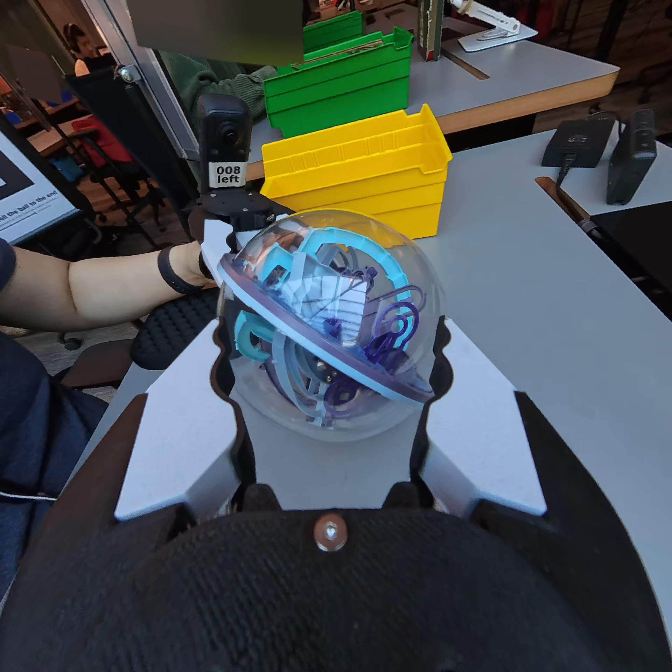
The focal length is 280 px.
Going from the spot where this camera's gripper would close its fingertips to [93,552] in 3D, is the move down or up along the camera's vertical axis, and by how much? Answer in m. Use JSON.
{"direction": "down", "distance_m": 0.052}

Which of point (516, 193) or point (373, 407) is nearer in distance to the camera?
point (373, 407)

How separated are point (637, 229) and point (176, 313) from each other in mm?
576

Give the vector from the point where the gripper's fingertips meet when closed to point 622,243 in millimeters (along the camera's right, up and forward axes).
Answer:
(320, 90, 160)

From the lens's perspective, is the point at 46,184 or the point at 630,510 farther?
the point at 46,184

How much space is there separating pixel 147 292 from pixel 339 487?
1.206 ft

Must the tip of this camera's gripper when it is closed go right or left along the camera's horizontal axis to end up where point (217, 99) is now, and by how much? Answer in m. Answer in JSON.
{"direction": "left", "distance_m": 0.099}

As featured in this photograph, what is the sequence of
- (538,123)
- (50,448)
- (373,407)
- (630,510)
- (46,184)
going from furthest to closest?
(538,123), (46,184), (50,448), (630,510), (373,407)

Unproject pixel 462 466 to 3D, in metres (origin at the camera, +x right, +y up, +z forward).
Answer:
(0.029, -0.030, 0.065)

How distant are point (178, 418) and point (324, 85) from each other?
68.3 centimetres

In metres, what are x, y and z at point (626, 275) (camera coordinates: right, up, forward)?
(0.309, 0.064, 0.299)

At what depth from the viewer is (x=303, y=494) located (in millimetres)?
230

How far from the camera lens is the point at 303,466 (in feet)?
0.80

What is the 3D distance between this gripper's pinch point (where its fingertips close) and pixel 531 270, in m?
0.28

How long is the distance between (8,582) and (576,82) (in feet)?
3.19

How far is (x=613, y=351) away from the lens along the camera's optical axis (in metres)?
0.24

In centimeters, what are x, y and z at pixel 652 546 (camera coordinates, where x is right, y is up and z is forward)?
(18.9, -12.5, 16.8)

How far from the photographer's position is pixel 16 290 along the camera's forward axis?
0.36 metres

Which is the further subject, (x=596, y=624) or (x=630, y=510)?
(x=630, y=510)

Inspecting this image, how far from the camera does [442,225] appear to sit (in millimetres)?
407

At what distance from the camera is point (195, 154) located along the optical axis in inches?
23.38

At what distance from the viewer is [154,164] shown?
1.05 meters

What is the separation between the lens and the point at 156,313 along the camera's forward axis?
1.323 ft

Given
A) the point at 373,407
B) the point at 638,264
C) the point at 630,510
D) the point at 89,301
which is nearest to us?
the point at 373,407

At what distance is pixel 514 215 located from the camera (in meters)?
0.39

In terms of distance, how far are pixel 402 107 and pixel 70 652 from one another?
2.480 ft

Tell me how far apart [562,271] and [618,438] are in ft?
0.60
